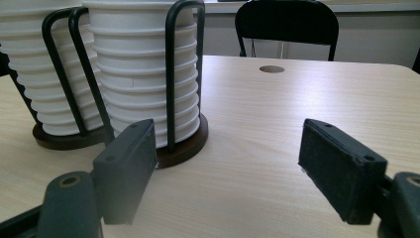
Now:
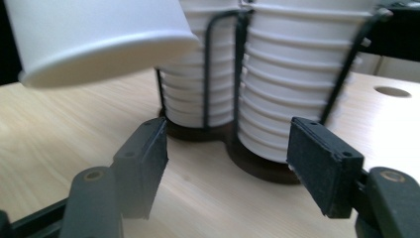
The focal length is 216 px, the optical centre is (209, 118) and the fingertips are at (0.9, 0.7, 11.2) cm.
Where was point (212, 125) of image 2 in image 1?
[89, 128]
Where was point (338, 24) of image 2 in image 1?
[152, 13]
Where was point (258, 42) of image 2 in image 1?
[96, 38]
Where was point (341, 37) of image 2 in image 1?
[158, 24]
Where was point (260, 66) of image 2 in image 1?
[105, 62]
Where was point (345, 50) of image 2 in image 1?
[166, 35]
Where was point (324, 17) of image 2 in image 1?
[138, 7]
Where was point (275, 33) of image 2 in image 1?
[107, 27]
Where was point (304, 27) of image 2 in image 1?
[127, 19]
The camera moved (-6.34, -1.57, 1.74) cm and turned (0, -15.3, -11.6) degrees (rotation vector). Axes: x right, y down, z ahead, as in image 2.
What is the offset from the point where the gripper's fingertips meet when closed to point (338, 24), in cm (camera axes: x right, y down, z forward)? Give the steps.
Match in image 1: (152, 13)
Lens distortion: small
Corrected for the turn = (152, 13) rotated by (0, 15.3, 11.6) degrees = (232, 12)
Disparity in x = 232 − 338 = -106 px
Pixels from centre = 232 − 209 = 23 px
Depth = (focal length × move right − pixels from centre × move ahead) / disparity = (216 × (-6.34) − 23 × 1.74) / (-106) = (-1369.44 − 40.02) / (-106) = -1409.46 / (-106) = 13.3 cm
Right of the camera = (x − centre x) × depth / focal length = (338 − 209) × 13.3 / 216 = 7.9 cm
Down from the camera = (y − centre y) × depth / focal length = (24 − 118) × 13.3 / 216 = -5.8 cm
Offset = (right, down, depth) − fingertips = (7.9, -5.8, 13.3) − (0.9, 0.7, 11.2) = (7.0, -6.5, 2.1) cm
Is that point where the fingertips would close? no
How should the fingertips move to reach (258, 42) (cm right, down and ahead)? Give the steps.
Match in image 1: (96, 38)
Lens distortion: small
Corrected for the turn = (96, 38) rotated by (0, 15.3, 11.6) degrees = (178, 31)
Disparity in x = 178 − 258 = -80 px
Pixels from centre = 178 − 209 = -31 px
Depth = (focal length × move right − pixels from centre × move ahead) / disparity = (216 × (-6.34) − (-31) × 1.74) / (-80) = (-1369.44 − (-53.94)) / (-80) = -1315.5 / (-80) = 16.4 cm
Right of the camera = (x − centre x) × depth / focal length = (258 − 209) × 16.4 / 216 = 3.7 cm
Down from the camera = (y − centre y) × depth / focal length = (42 − 118) × 16.4 / 216 = -5.8 cm
Offset = (right, down, depth) − fingertips = (3.7, -5.8, 16.4) − (0.9, 0.7, 11.2) = (2.8, -6.5, 5.2) cm
Is that point where the fingertips would close? no
